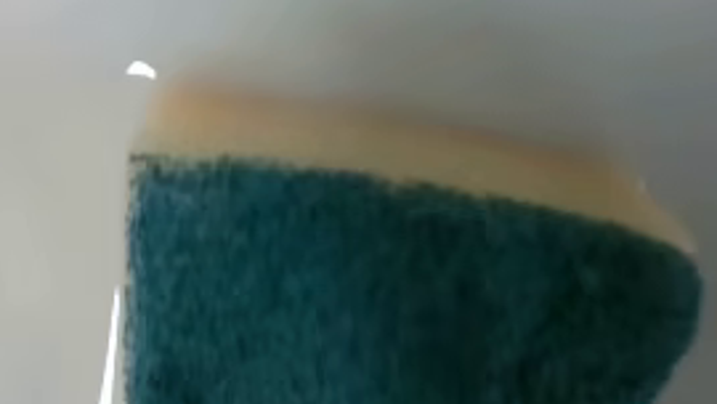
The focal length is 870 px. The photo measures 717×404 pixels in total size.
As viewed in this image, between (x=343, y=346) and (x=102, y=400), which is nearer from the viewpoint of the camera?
(x=343, y=346)

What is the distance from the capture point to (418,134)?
0.102m

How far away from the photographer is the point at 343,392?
8.4 cm

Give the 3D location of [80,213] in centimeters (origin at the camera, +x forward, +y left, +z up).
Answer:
(10.1, 3.3, -0.1)

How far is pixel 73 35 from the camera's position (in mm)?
97

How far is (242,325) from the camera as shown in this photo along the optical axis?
0.084 metres

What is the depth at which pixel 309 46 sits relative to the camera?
9.9 centimetres

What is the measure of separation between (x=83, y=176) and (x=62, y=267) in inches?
0.46

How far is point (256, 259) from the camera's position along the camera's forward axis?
83 millimetres

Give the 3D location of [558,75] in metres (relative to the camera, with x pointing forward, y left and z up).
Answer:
(0.101, -0.023, 0.014)

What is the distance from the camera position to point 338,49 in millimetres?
99

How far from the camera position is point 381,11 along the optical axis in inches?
3.87

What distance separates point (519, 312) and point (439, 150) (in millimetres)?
24

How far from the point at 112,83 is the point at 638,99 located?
0.060 m

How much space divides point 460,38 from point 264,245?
0.035m

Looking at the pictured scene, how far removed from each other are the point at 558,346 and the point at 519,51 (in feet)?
0.111

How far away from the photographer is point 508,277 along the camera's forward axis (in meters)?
0.087

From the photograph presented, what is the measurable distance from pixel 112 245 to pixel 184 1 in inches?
1.18

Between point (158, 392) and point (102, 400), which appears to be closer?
point (158, 392)

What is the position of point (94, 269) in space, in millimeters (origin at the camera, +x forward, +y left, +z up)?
(103, 32, -8)
